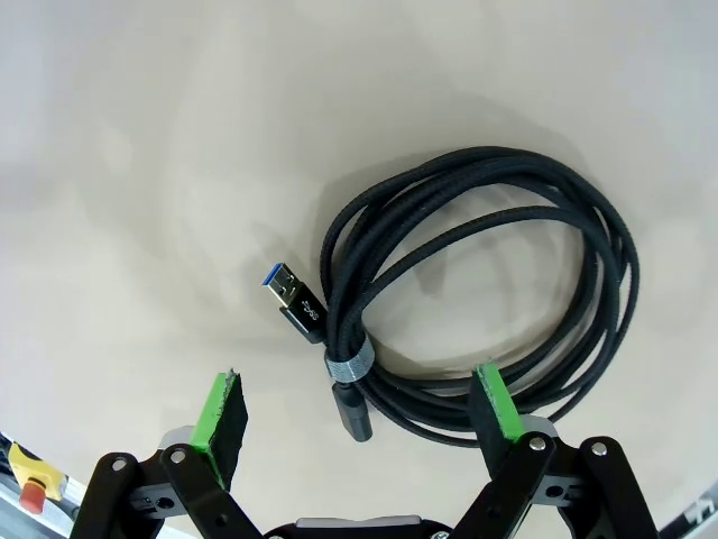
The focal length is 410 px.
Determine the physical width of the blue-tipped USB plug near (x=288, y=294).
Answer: 1.3 cm.
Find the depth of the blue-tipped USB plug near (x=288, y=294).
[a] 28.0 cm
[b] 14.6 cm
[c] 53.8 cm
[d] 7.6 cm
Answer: b
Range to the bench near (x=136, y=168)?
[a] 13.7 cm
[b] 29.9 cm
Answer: a
